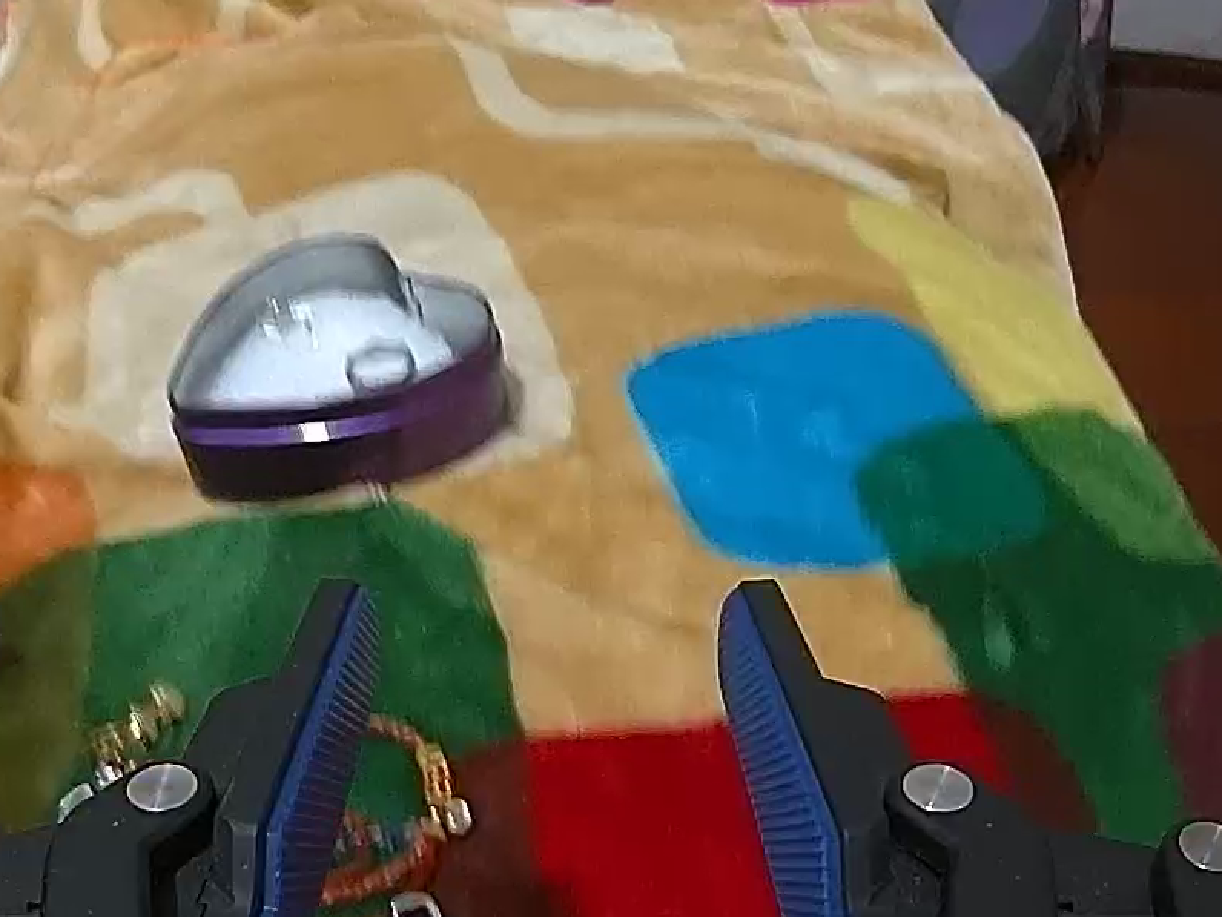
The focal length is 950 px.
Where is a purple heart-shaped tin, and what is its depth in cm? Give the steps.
Location: (346, 435)
Endpoints: (169, 408), (496, 323)
Span in pixels = √((496 - 169)² + (408 - 323)²) = 338 px
Actual span ≈ 9.8 cm
Distance from the camera = focal length · actual span / span in pixels = 950 · 9.8 / 338 = 27.5 cm
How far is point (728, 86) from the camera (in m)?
0.588
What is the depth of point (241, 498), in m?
0.272
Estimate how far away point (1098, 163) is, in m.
1.335
